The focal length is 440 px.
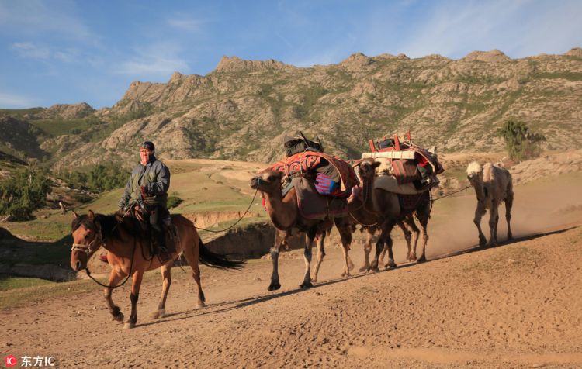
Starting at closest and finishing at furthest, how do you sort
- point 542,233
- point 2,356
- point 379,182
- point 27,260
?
point 2,356
point 379,182
point 542,233
point 27,260

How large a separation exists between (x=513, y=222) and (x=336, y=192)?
15.3 m

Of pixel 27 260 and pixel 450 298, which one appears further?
pixel 27 260

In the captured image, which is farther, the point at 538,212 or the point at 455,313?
the point at 538,212

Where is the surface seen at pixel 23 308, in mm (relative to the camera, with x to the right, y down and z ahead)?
(-7457, 3452, 12406)

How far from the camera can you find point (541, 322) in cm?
741

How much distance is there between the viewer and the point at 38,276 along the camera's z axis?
69.3ft

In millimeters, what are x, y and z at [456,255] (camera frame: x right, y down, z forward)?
(5250, 2250, 14094)

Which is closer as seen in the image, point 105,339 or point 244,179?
point 105,339

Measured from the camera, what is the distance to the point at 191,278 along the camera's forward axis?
1639cm

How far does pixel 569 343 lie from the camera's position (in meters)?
6.62

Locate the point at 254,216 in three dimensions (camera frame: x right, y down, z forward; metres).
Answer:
(-2.15, 1.88, 26.00)

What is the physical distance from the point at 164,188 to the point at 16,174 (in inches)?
2930

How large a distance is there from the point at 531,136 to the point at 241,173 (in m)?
40.3

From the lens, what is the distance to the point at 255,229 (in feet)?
76.0

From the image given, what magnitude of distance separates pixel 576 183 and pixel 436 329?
29.8 m

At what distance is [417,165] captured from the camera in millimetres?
15414

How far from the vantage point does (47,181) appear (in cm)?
6644

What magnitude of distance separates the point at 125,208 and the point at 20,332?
3454 millimetres

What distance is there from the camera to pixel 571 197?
28.6 m

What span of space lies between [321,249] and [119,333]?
6523mm

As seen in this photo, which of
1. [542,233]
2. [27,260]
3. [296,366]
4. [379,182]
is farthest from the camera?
[27,260]

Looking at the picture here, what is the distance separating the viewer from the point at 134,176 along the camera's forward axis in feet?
32.8
